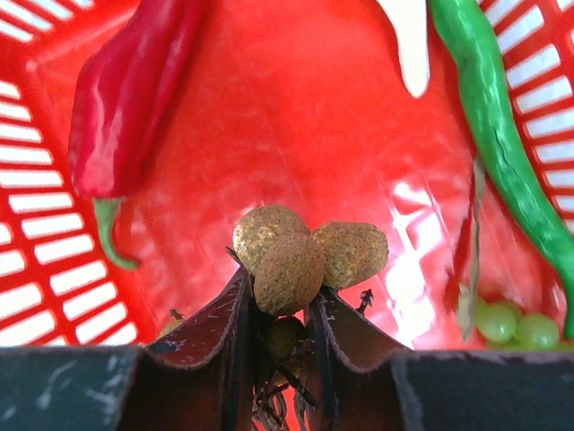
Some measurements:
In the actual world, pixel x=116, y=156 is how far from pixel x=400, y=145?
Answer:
approximately 16.2 cm
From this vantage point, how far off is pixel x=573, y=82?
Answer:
approximately 16.0 cm
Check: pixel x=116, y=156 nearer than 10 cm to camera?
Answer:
no
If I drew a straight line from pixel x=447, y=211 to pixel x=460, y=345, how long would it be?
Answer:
approximately 8.3 cm
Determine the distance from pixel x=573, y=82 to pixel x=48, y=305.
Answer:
approximately 26.4 cm
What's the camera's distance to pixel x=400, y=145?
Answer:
approximately 22.8 cm
